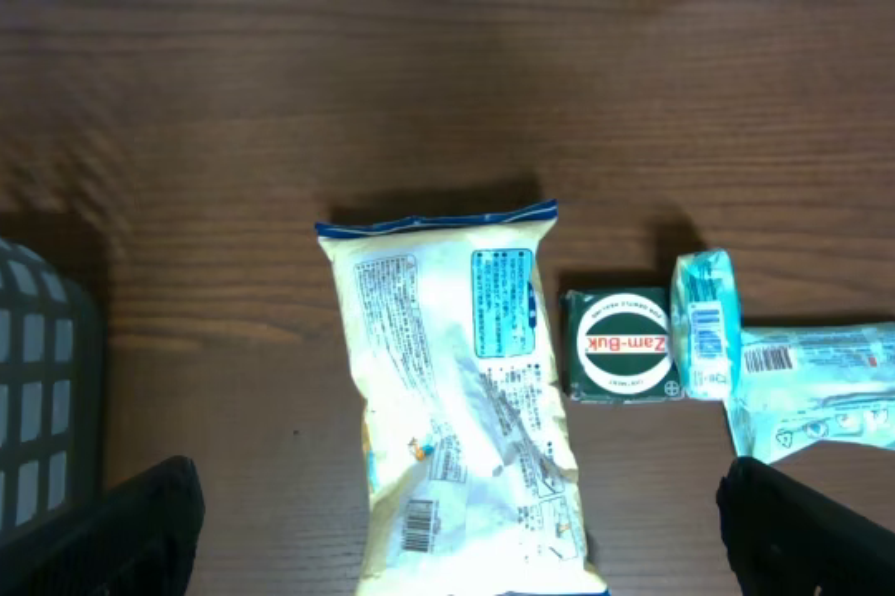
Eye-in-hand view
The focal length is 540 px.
Question: Gust hitting the green Zam-Buk box at (620, 363) on its centre-facing side: would it move right or left in the photo?
Answer: right

Question: Could the gripper sweep through the whole left half of the photo and hit the green Zam-Buk box at (620, 363)?
Answer: no

